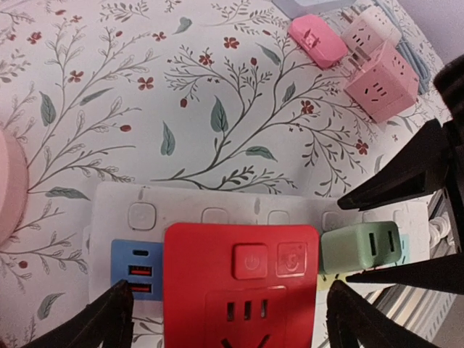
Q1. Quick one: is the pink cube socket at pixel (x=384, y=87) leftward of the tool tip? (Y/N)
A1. N.

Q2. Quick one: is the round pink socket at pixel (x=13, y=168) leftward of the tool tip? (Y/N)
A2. Y.

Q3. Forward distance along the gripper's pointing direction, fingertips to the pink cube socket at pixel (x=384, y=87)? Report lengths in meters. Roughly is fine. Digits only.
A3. 0.16

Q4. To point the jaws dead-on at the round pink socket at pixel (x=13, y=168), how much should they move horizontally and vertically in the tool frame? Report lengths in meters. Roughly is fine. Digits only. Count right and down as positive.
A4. -0.16, -0.03

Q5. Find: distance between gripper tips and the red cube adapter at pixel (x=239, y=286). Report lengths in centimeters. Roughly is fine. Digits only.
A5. 2

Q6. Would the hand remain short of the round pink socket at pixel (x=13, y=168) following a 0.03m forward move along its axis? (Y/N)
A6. Y.

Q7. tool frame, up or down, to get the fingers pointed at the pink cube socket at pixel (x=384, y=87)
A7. up

